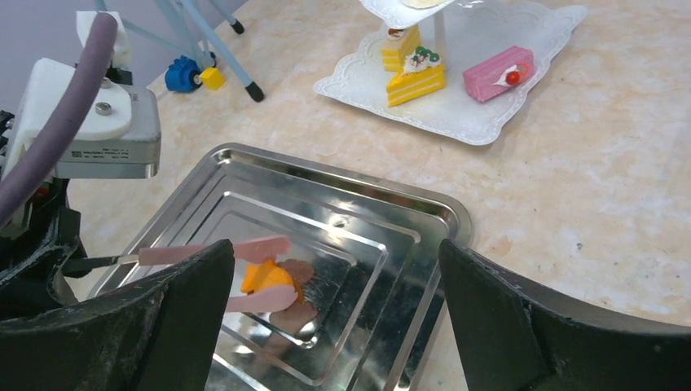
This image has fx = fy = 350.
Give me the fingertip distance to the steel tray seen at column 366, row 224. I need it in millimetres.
196 mm
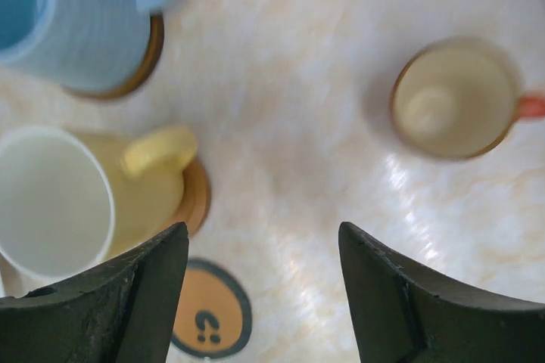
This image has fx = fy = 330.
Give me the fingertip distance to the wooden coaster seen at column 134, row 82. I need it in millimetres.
184 mm
